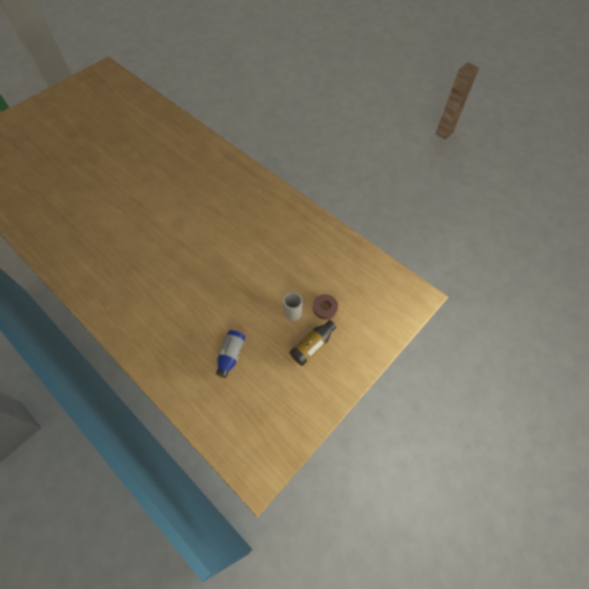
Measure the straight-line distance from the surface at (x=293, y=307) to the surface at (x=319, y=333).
roughly 127 mm
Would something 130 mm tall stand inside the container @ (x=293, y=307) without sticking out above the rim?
no
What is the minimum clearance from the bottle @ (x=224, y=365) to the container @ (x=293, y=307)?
roughly 124 mm
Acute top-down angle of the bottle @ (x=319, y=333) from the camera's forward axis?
roughly 45°
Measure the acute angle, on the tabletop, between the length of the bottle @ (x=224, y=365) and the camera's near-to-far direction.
roughly 15°
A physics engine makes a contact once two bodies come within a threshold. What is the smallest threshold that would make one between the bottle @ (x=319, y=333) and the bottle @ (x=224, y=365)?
roughly 122 mm
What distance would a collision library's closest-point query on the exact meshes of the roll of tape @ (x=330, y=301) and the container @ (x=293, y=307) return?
roughly 32 mm
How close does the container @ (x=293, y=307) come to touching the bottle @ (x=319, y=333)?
roughly 57 mm
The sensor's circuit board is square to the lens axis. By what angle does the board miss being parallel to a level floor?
roughly 29°
